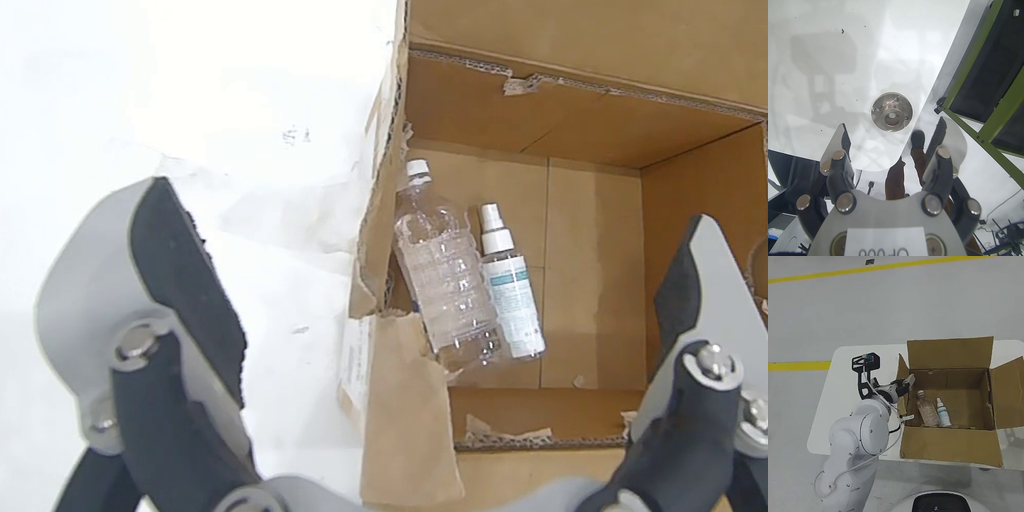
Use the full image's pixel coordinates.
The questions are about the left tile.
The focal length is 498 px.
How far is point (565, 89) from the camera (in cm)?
35.1
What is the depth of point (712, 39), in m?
0.325
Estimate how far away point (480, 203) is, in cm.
46.8
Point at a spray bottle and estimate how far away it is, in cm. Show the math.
Position in the image: (503, 292)
Endpoints: (486, 203), (529, 358)
Size in the image = sqrt((529 - 486)^2 + (358 - 203)^2) = 161 px
True size ≈ 13.9 cm
Distance from the camera = focal length * true size / size in the image = 498 * 13.9 / 161 = 43.0 cm
